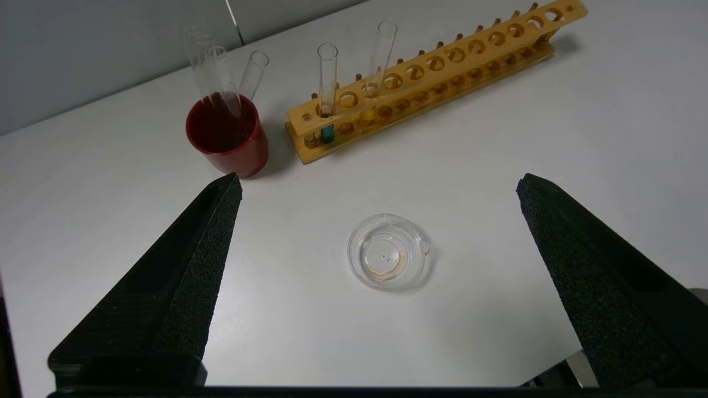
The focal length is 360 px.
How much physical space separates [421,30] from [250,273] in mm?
438

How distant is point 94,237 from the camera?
0.45 m

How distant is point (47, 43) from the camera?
41.2 centimetres

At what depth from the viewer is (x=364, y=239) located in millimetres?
453

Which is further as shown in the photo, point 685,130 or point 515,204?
point 685,130

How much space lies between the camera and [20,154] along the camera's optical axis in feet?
1.59

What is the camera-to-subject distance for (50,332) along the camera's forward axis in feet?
1.37

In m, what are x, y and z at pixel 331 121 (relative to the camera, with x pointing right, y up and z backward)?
(-0.022, 0.085, -0.408)

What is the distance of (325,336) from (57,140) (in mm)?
453

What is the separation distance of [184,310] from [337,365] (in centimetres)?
37.2

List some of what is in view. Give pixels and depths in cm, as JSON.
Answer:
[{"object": "container", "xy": [387, 260], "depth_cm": 44.6}]

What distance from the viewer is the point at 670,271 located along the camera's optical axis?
44.6cm

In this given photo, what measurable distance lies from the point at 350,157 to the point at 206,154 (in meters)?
0.19

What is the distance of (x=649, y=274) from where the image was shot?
0.08 m

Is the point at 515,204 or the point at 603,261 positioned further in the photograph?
the point at 515,204

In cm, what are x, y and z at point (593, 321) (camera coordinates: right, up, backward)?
(5.8, -3.0, -8.4)

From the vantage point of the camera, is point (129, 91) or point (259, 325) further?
point (129, 91)

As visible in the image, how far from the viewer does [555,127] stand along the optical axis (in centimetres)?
50.7
